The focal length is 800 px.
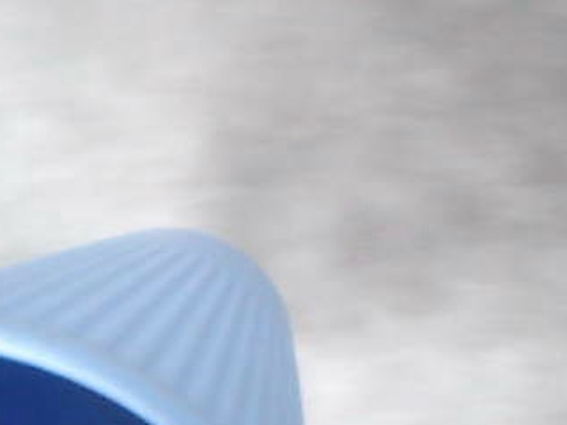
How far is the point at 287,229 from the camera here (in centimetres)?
22.0

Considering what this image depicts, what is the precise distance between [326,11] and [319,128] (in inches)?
1.12

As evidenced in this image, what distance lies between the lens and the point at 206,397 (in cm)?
8.7

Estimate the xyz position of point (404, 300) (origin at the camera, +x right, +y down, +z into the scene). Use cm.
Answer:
(3.1, 2.3, 20.5)

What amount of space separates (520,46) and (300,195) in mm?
67

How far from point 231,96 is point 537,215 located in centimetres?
8.8

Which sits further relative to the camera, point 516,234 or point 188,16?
point 188,16

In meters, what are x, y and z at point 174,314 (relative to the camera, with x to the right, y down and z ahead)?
(-0.016, 0.015, 0.116)

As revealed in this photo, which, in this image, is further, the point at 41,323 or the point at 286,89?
the point at 286,89

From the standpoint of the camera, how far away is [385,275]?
207 mm

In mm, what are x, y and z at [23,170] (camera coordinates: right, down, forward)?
(-85, -13, 268)

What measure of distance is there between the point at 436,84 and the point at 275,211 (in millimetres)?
56

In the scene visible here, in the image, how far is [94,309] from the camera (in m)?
0.104

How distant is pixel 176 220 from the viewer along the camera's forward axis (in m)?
0.239

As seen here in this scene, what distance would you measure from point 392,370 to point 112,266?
0.299ft

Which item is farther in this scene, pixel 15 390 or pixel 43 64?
pixel 43 64

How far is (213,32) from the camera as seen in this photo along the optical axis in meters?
0.222

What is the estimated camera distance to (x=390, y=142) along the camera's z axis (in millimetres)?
201

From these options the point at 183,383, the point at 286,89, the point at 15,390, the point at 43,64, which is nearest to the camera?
the point at 183,383

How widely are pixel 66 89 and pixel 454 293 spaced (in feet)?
0.440

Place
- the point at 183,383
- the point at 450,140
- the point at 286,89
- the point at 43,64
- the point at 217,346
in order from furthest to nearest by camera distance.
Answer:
the point at 43,64
the point at 286,89
the point at 450,140
the point at 217,346
the point at 183,383

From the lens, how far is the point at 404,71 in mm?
197

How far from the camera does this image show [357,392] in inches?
8.53
